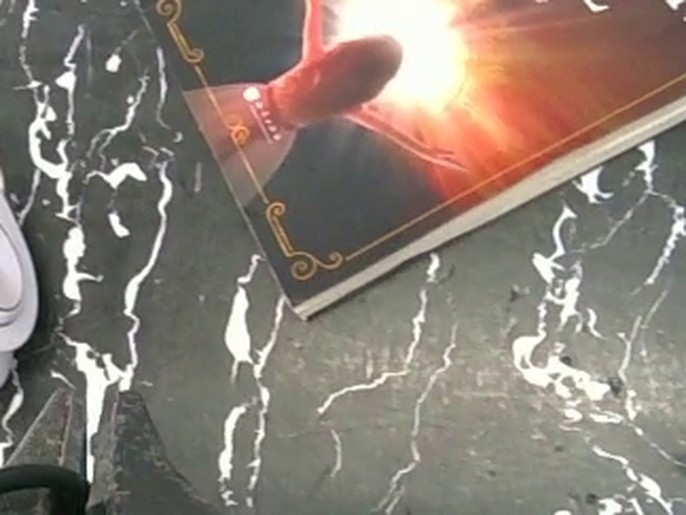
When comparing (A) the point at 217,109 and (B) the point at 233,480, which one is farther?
(A) the point at 217,109

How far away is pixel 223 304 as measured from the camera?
0.339m

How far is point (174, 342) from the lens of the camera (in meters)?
0.338

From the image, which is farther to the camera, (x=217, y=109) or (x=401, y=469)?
(x=217, y=109)

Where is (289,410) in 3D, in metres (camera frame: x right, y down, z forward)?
(-0.020, 0.054, 0.327)

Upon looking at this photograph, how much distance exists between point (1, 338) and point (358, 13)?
17.4cm

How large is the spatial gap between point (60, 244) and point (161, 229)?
4.3 cm

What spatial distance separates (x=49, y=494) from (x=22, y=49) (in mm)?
322

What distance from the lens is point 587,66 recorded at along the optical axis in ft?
1.066

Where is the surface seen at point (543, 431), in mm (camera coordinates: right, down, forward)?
(63, 57, 316)

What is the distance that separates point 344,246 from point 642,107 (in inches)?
4.00

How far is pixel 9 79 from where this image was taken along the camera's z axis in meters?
0.372

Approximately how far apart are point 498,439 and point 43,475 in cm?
23.7

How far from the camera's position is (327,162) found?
13.07 inches

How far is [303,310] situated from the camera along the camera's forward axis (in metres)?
0.323

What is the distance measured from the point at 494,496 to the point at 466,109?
0.129 metres

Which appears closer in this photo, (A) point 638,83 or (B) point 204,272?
(A) point 638,83

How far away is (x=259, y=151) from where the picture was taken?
1.108 feet

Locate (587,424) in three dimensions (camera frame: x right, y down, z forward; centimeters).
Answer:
(7.6, 5.4, 31.5)

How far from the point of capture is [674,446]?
0.311 meters

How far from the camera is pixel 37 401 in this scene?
339 millimetres
